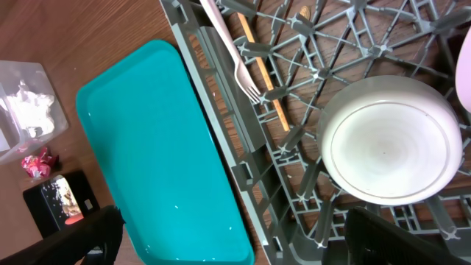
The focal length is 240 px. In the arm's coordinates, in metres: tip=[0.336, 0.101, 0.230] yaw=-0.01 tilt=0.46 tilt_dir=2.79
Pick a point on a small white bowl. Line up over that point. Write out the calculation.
Small white bowl: at (386, 140)
Going straight down, the gripper lands at: (314, 113)
Gap right in the image ≈ 0.067 m
Gap up in the image ≈ 0.003 m
Image right, in the arm's axes = (cos(yaw), sin(yaw)) = (cos(-0.01), sin(-0.01)) = (1.000, -0.010)
Image up, in the arm's axes = (-sin(yaw), cos(yaw)) = (0.010, 1.000)
Move = gap right · image right + gap up · image up = 0.067 · (1.000, -0.010) + 0.003 · (0.010, 1.000) = (0.067, 0.002) m
Target = tip + move = (0.336, 0.101) + (0.067, 0.002) = (0.403, 0.103) m
Distance to move = √(0.067² + 0.002²) = 0.067 m
Lined up before moving (within 0.02 m)? 0.067 ≥ 0.02, so no
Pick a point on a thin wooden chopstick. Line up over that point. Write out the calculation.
Thin wooden chopstick: at (267, 81)
Going straight down, the gripper lands at: (314, 113)
Gap right in the image ≈ -0.054 m
Gap up in the image ≈ 0.039 m
Image right, in the arm's axes = (cos(yaw), sin(yaw)) = (cos(-0.01), sin(-0.01)) = (1.000, -0.010)
Image up, in the arm's axes = (-sin(yaw), cos(yaw)) = (0.010, 1.000)
Move = gap right · image right + gap up · image up = -0.054 · (1.000, -0.010) + 0.039 · (0.010, 1.000) = (-0.054, 0.040) m
Target = tip + move = (0.336, 0.101) + (-0.054, 0.040) = (0.282, 0.141) m
Distance to move = √((-0.054)² + 0.040²) = 0.067 m
Lined up before moving (within 0.02 m)? 0.067 ≥ 0.02, so no
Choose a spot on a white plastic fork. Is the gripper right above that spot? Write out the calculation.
White plastic fork: at (232, 51)
Going straight down, the gripper lands at: (314, 113)
Gap right in the image ≈ -0.100 m
Gap up in the image ≈ 0.074 m
Image right, in the arm's axes = (cos(yaw), sin(yaw)) = (cos(-0.01), sin(-0.01)) = (1.000, -0.010)
Image up, in the arm's axes = (-sin(yaw), cos(yaw)) = (0.010, 1.000)
Move = gap right · image right + gap up · image up = -0.100 · (1.000, -0.010) + 0.074 · (0.010, 1.000) = (-0.099, 0.075) m
Target = tip + move = (0.336, 0.101) + (-0.099, 0.075) = (0.237, 0.176) m
Distance to move = √((-0.099)² + 0.075²) = 0.124 m
Lined up (within 0.02 m)? 0.124 ≥ 0.02, so no
